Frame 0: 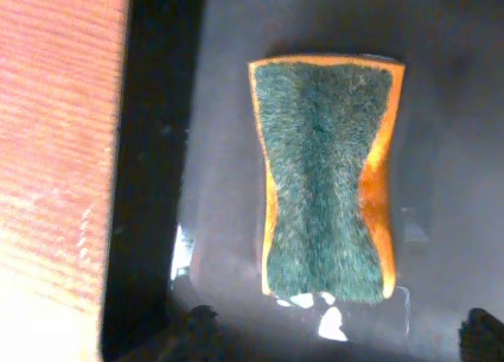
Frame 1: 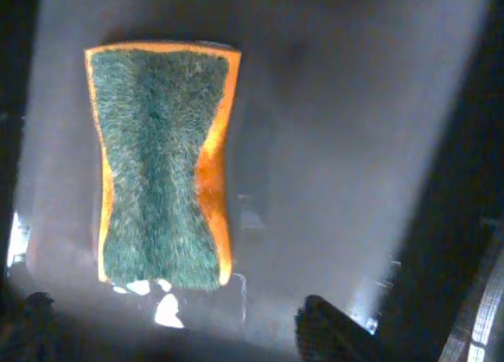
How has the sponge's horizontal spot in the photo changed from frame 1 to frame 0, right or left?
Right.

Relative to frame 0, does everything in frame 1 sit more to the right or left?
Left.

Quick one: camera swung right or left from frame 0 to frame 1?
Right.

